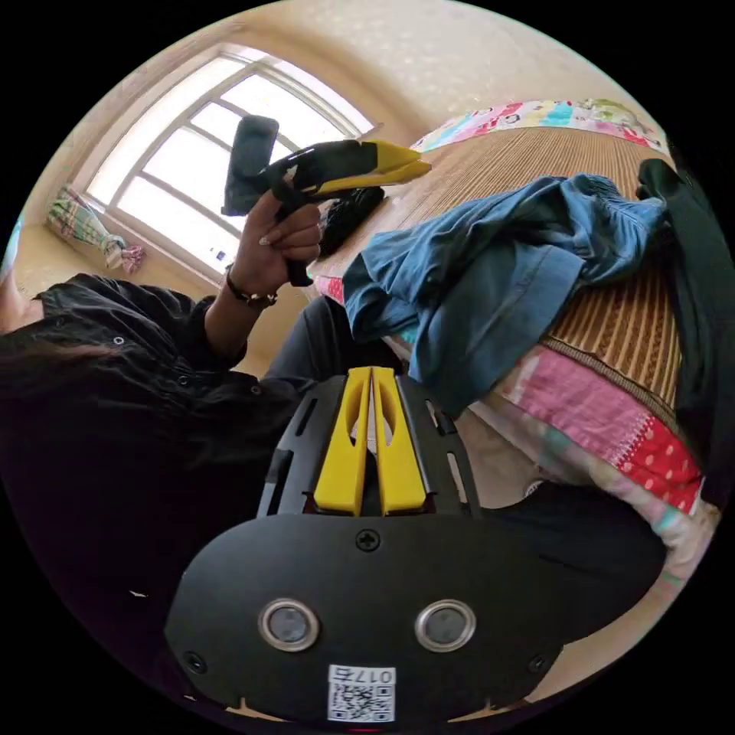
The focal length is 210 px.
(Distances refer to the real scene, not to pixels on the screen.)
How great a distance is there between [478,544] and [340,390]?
8.1cm

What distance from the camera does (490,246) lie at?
0.490 ft

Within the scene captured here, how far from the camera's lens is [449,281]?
0.566 feet

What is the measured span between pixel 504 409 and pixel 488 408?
0.021 m

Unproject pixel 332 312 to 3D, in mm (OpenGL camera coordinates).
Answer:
(-79, 140, -460)

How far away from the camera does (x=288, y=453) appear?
2.83 inches

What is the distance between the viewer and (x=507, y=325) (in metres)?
0.146

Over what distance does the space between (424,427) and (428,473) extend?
0.066 feet

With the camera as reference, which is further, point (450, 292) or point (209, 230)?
point (209, 230)

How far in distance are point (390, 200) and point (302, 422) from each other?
2.180ft

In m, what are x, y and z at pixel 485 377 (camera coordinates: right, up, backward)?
(0.102, -0.002, -0.170)

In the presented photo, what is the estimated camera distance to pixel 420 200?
36.5 cm

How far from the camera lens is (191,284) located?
980 millimetres

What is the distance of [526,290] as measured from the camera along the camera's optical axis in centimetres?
13.1

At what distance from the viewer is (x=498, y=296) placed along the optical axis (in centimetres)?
14.8

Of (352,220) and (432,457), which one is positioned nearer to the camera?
(432,457)

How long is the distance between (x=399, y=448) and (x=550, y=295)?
0.507ft

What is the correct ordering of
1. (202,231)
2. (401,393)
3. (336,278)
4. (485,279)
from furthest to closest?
(202,231) > (336,278) > (485,279) > (401,393)

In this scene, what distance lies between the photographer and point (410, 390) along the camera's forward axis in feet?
0.329

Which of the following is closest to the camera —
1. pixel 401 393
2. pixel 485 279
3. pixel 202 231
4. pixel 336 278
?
pixel 401 393

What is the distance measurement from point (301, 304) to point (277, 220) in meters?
1.188

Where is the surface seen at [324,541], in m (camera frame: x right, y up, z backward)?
(-0.011, -0.041, -0.043)

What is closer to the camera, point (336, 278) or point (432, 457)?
point (432, 457)
